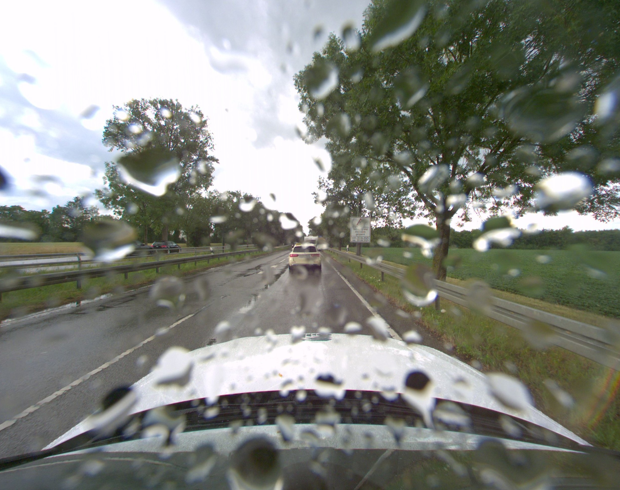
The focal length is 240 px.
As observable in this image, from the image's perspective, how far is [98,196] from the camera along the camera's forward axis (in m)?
32.9

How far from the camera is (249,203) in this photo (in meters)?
56.7

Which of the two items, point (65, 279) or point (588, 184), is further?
point (65, 279)

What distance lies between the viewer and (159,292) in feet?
25.6

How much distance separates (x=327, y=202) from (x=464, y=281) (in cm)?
2200

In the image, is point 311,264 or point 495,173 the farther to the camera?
point 311,264

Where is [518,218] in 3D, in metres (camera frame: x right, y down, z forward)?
(10.87, -1.36, 12.85)

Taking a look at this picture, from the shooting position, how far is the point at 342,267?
14602 millimetres

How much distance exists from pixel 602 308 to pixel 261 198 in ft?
183

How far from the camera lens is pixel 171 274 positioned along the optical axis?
11768 millimetres

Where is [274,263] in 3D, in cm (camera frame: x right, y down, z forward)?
(-281, 140, 1900)

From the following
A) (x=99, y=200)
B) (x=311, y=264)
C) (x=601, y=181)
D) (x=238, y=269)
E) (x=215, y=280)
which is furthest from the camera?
(x=99, y=200)

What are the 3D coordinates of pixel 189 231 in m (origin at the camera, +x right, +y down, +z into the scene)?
(-25.90, -2.92, 52.12)

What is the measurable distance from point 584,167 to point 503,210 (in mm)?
7443

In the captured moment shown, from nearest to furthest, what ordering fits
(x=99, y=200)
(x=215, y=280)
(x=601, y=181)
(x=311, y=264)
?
(x=601, y=181) → (x=215, y=280) → (x=311, y=264) → (x=99, y=200)

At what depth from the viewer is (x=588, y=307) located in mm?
10269

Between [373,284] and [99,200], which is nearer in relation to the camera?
[373,284]

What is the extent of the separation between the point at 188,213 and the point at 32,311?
49.7 metres

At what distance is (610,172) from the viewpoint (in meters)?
5.55

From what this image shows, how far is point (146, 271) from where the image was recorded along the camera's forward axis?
42.5ft

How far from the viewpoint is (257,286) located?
8821 millimetres

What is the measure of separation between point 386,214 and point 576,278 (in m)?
16.1

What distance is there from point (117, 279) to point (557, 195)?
16072 millimetres
